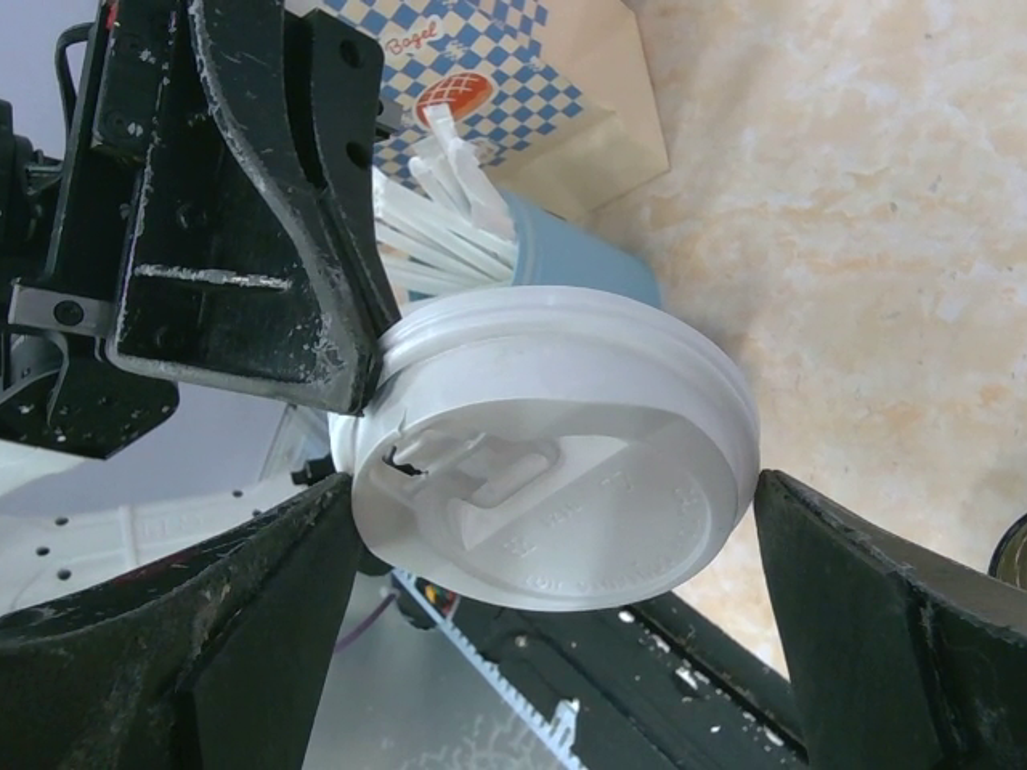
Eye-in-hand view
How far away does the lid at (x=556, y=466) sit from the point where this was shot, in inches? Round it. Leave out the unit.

6

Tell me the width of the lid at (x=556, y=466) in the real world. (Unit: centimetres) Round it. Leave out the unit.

9

